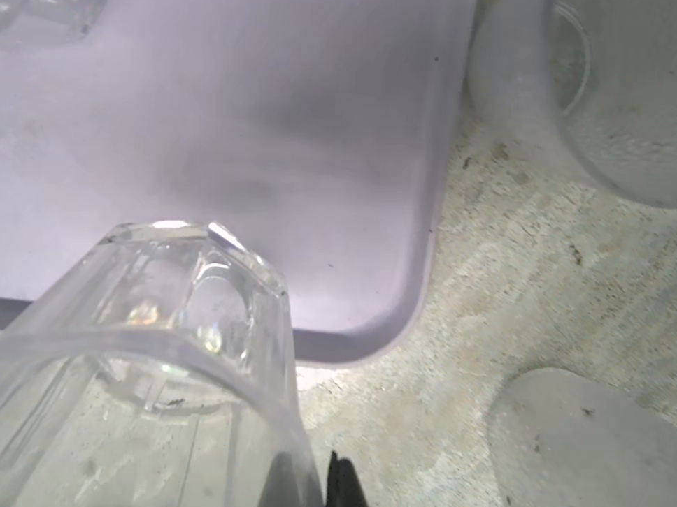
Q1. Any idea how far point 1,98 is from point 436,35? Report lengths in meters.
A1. 0.160 m.

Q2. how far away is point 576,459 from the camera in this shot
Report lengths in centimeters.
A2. 15.7 cm.

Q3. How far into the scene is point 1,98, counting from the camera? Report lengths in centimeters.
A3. 16.0 cm.

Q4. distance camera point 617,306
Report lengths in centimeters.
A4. 20.9 cm.

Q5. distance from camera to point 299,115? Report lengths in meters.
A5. 0.173 m.

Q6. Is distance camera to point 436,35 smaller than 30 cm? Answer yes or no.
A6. Yes.

